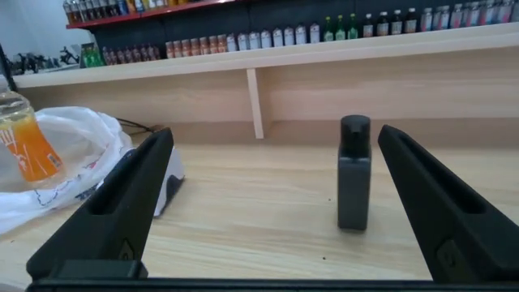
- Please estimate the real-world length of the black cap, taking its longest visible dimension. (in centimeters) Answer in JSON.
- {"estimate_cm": 4.4}
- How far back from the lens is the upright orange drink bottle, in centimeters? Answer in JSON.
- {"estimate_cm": 49.4}
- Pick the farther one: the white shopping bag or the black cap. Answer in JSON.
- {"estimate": "white shopping bag"}
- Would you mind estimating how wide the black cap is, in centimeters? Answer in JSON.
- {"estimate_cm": 2.9}
